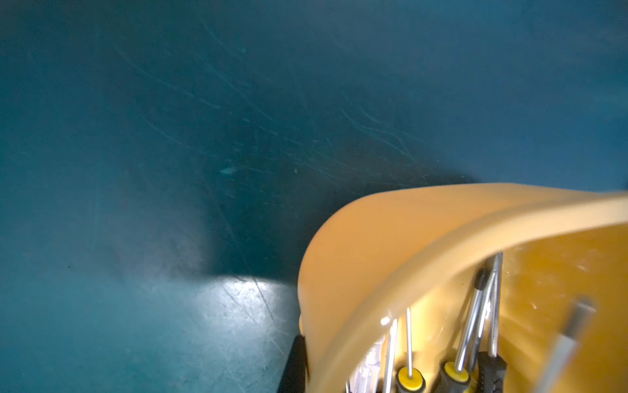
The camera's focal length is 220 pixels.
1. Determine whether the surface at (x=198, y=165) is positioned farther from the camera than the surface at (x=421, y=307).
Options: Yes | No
No
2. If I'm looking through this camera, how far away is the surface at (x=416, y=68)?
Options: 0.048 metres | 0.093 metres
0.093 metres
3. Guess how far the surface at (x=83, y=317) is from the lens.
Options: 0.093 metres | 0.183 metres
0.093 metres
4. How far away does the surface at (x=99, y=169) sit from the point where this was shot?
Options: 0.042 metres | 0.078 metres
0.078 metres
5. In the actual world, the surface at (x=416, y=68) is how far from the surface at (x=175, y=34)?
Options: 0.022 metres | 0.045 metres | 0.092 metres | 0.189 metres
0.092 metres
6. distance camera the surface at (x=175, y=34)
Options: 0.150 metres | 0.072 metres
0.072 metres
